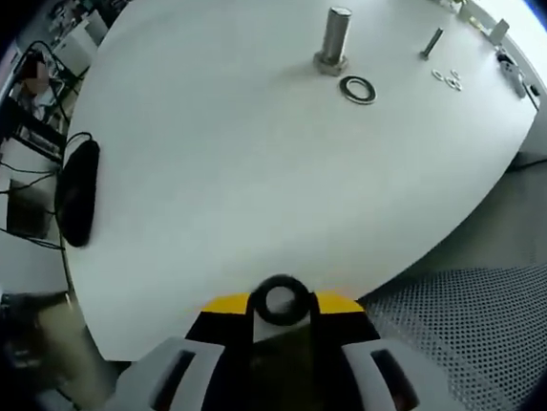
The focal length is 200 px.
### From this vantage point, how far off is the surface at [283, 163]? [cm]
14.2 cm

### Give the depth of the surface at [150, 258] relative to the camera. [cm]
13.4 cm

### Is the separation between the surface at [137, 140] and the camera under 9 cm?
nope

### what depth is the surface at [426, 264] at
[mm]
125 mm

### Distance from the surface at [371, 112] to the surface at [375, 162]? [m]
0.049 m

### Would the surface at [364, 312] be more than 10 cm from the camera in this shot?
nope

